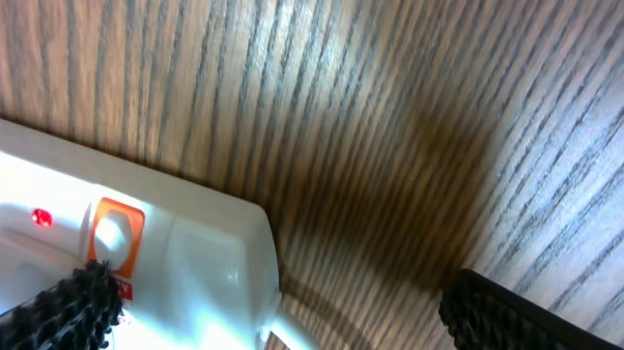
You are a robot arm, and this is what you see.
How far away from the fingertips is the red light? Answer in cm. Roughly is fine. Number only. 8
